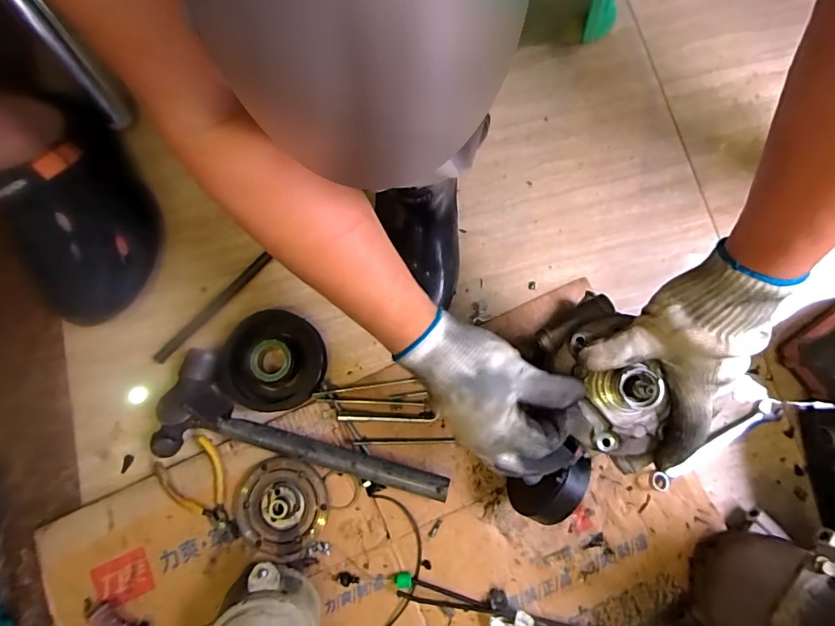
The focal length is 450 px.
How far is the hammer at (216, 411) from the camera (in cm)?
49.2
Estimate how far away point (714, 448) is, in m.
0.484
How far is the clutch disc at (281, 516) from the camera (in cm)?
48.6
